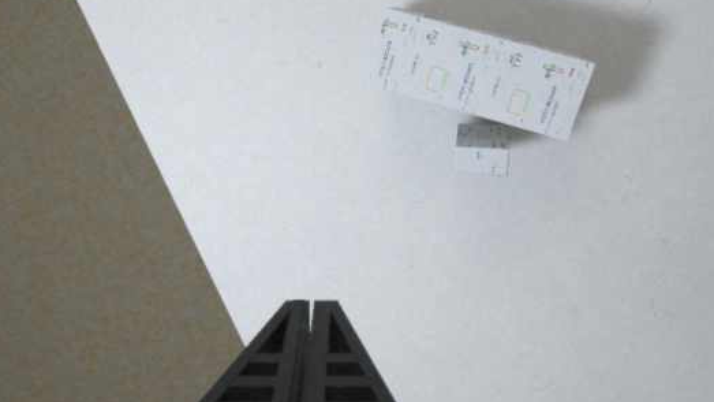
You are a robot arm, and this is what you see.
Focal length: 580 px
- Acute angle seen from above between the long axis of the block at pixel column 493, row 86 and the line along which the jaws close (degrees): 14
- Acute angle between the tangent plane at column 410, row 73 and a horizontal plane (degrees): 0
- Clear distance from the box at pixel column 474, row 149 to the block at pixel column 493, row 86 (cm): 1.4
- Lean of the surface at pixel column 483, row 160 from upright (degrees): 90
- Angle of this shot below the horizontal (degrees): 69
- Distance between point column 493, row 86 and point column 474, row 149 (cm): 4.2
